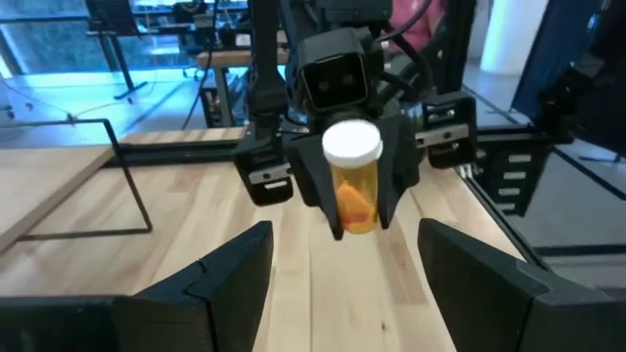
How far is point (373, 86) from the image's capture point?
0.24 meters

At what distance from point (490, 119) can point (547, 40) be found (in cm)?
74.9

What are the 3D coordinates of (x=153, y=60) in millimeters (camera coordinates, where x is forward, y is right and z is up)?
(3675, -1908, 1391)

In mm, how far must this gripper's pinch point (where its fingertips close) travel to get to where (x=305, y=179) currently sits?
126

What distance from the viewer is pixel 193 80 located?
12.591 feet

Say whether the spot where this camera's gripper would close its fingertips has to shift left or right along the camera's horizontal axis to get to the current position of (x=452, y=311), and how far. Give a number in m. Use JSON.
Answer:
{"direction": "right", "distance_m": 0.026}

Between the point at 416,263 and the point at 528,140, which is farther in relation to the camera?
the point at 528,140

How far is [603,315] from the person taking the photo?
0.145 feet

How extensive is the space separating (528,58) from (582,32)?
502 millimetres

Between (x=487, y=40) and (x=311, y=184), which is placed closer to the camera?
(x=311, y=184)

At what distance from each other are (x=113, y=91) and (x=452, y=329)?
4510mm

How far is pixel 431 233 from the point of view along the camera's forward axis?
95 mm

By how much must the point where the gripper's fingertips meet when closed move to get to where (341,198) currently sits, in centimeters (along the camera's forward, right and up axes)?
(5.7, 0.3, 0.9)

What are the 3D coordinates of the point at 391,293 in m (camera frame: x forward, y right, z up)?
(0.371, 0.089, -0.135)

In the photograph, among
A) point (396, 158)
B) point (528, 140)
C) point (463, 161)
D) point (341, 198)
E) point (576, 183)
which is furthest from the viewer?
point (576, 183)

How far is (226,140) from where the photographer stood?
0.73m

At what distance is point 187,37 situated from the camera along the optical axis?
3554 millimetres

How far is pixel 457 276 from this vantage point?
0.08 metres

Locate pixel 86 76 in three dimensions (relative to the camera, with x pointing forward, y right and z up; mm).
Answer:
(3776, -2768, 1233)

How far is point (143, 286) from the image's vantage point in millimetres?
398

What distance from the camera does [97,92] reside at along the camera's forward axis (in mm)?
3725

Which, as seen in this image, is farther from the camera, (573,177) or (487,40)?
(487,40)

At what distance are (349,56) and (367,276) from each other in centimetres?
27.7

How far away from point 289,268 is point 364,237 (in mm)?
118

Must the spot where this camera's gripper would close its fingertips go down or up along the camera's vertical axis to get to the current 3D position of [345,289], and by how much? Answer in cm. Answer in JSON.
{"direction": "down", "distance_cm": 11.4}

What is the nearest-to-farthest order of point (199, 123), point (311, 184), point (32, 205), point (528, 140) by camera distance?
point (311, 184), point (32, 205), point (528, 140), point (199, 123)

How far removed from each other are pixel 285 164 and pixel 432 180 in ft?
1.32
